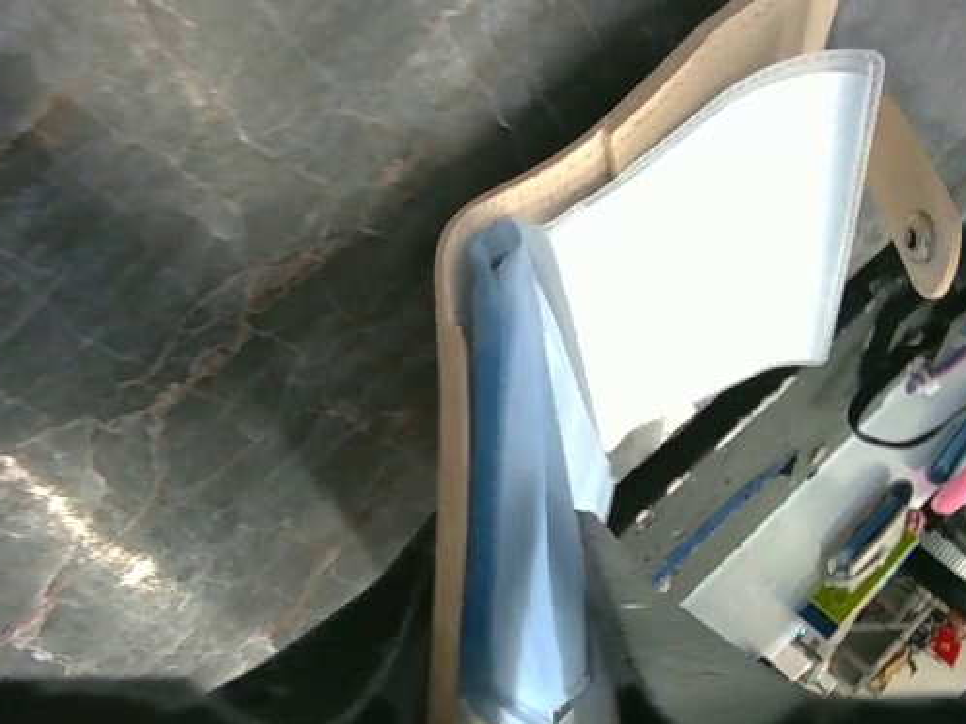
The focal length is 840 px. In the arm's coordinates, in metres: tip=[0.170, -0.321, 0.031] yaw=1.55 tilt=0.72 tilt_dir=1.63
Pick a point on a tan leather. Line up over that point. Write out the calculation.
Tan leather: pixel (771, 26)
Spot straight below the gripper: (423, 441)
Error right in the picture ≈ 0.072 m
Error up in the picture ≈ 0.064 m
Picture right, in the arm's axes = (cos(yaw), sin(yaw)) = (cos(1.55), sin(1.55)) = (0.021, 1.000)
Picture up, in the arm's axes = (-sin(yaw), cos(yaw)) = (-1.000, 0.021)
Move = error right · picture right + error up · picture up = 0.072 · (0.021, 1.000) + 0.064 · (-1.000, 0.021) = (-0.062, 0.073) m
Target = tip + move = (0.170, -0.321) + (-0.062, 0.073) = (0.108, -0.248) m
Distance to move = √((-0.062)² + 0.073²) = 0.096 m
Already lined up (within 0.02 m)? 0.096 ≥ 0.02, so no
